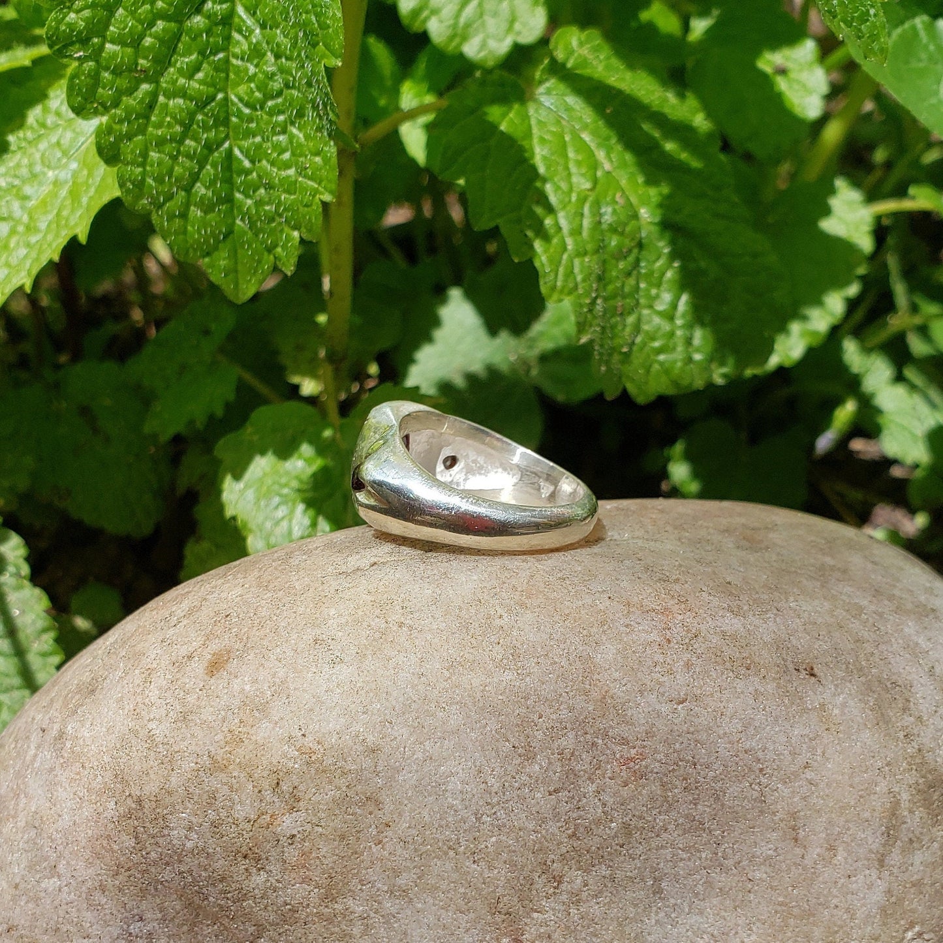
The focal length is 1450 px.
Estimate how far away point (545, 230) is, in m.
0.15
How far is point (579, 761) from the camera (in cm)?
13.0
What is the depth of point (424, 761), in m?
0.13
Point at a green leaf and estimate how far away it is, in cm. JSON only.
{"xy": [618, 215], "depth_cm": 15.6}
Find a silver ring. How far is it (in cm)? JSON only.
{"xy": [462, 485], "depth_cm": 15.7}
